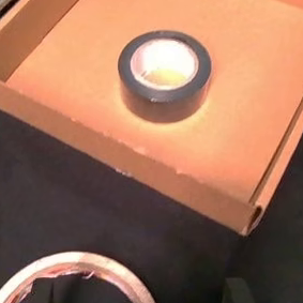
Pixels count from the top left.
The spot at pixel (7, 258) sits 0.232 metres from the camera.
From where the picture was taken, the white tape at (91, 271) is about 0.228 metres away.
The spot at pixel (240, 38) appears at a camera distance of 0.320 metres.
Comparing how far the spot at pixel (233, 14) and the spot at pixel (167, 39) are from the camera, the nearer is the spot at pixel (167, 39).
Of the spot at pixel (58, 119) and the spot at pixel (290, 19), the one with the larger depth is the spot at pixel (290, 19).
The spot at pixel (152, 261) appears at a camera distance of 0.233 metres.
